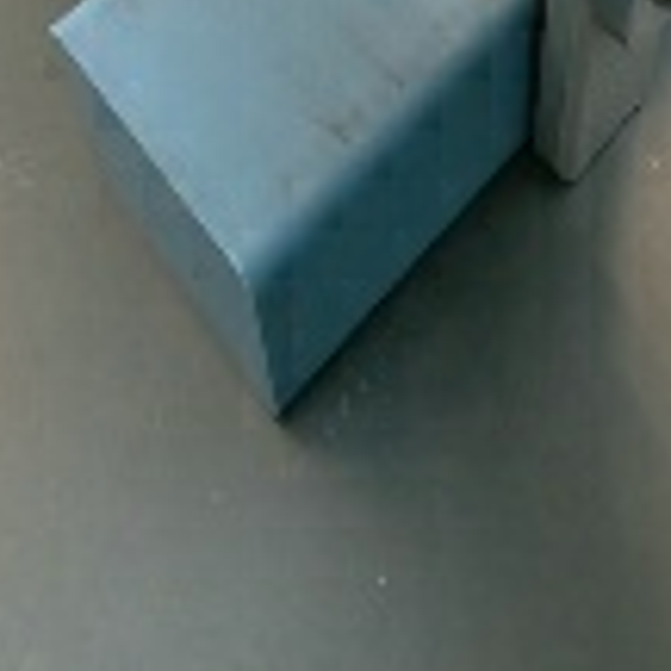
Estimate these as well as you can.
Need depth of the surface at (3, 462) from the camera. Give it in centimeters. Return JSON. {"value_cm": 12.6}
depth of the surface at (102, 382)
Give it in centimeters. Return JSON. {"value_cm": 12.9}
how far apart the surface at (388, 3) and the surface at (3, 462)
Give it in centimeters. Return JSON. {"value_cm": 6.6}
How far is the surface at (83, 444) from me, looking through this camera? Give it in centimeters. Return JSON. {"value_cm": 12.6}
